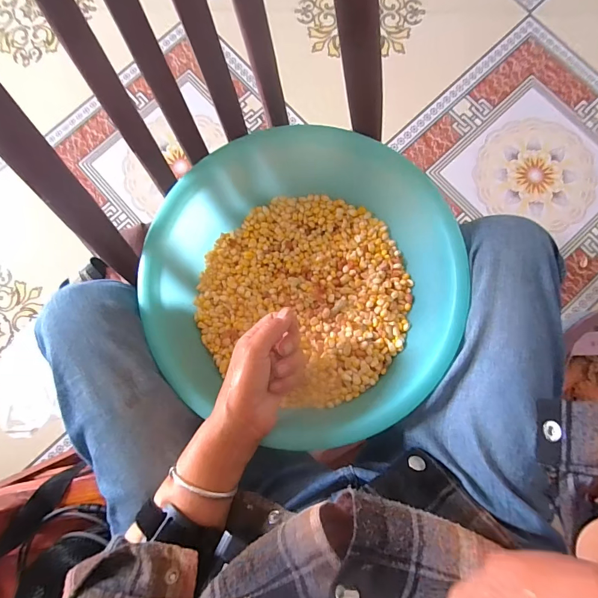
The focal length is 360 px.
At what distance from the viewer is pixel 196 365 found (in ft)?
1.290

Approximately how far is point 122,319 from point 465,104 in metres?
0.884

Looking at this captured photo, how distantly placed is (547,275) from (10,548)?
66.3 cm

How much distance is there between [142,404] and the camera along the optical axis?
0.339m

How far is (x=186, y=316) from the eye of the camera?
0.424 metres

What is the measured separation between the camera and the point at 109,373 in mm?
332

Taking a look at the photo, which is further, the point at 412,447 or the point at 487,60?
the point at 487,60

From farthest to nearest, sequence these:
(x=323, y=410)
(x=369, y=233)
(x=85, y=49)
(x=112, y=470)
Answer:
(x=369, y=233) > (x=323, y=410) > (x=112, y=470) > (x=85, y=49)

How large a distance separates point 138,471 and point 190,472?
2.48 inches

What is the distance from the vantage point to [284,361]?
355mm

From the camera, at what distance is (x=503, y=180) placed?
824 mm

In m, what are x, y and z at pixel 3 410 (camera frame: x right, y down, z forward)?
(-0.432, 0.163, 0.531)

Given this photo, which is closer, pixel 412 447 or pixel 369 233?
pixel 412 447

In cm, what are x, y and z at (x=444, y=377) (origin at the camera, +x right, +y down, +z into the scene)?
(14.2, 7.6, 35.2)

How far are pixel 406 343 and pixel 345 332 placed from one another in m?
0.072

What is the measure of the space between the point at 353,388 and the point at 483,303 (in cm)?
16.2

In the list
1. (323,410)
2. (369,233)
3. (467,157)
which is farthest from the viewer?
(467,157)

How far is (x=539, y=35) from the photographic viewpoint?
2.828 ft

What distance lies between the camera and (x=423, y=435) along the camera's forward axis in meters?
0.353

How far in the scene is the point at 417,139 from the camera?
83.9 cm

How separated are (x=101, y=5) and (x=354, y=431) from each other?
1156mm

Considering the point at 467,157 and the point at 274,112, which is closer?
the point at 274,112

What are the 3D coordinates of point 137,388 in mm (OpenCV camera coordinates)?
(-151, 84, 340)
